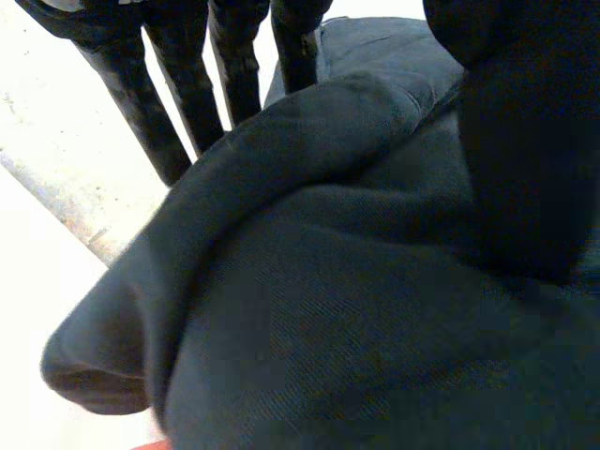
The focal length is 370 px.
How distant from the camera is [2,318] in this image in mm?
342

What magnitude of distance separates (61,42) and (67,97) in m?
0.058

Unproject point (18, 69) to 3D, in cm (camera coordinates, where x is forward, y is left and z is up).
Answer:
(39.9, 30.9, 17.3)

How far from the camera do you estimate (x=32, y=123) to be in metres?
0.408

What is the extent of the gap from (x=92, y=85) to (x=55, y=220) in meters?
0.159

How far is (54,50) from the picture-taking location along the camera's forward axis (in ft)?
1.324

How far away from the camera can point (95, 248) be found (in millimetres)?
440

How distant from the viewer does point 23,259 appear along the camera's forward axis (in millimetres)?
346

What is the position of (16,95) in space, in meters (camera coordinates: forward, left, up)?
(0.401, 0.313, 0.147)

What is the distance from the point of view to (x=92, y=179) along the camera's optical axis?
43.0 centimetres

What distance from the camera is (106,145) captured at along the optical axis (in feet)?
1.404

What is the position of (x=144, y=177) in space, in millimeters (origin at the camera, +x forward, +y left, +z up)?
(442, 188, 61)

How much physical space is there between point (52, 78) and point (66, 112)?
0.039m

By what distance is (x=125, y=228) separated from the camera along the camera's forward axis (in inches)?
17.51

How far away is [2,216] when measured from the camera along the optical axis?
0.346 metres
